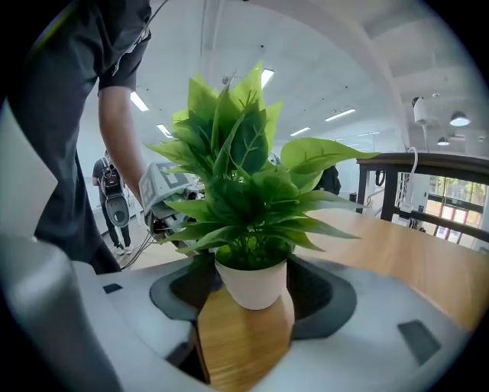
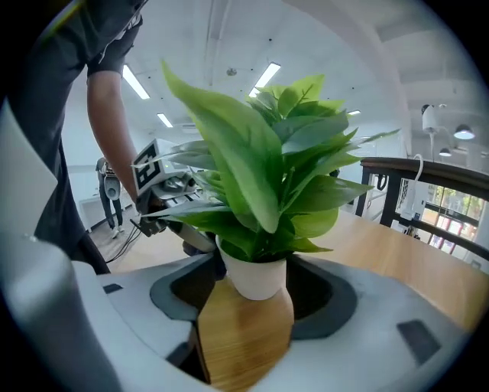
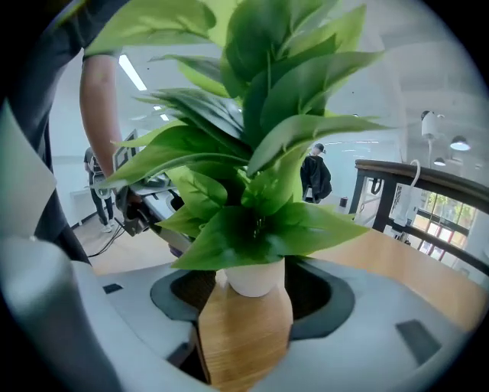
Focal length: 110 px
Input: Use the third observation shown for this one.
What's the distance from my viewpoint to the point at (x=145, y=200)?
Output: 12.3 cm.
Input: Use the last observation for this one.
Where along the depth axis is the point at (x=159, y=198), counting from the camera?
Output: 14.1 cm.
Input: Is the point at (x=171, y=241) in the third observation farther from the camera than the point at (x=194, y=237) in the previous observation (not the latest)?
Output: No.
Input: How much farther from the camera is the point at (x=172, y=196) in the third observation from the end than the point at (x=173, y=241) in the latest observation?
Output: 4.9 cm.
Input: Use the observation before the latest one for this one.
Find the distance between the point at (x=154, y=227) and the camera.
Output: 18.0 cm.
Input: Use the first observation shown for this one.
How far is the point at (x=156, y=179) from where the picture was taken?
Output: 15.1 cm.
